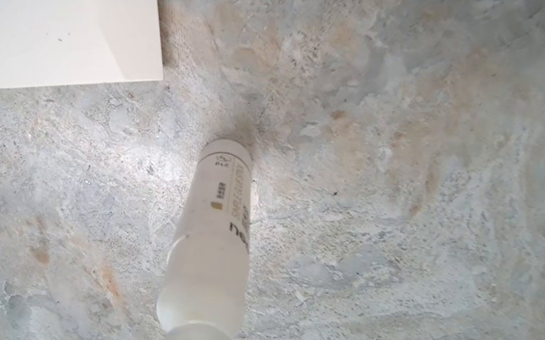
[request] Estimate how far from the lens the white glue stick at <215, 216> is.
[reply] 129 mm
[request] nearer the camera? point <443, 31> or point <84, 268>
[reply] point <443, 31>
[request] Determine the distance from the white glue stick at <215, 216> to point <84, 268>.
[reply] 126 mm
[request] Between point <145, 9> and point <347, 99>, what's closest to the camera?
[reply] point <145, 9>
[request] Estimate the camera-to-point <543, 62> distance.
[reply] 175 mm
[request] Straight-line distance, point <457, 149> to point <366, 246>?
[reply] 57 mm
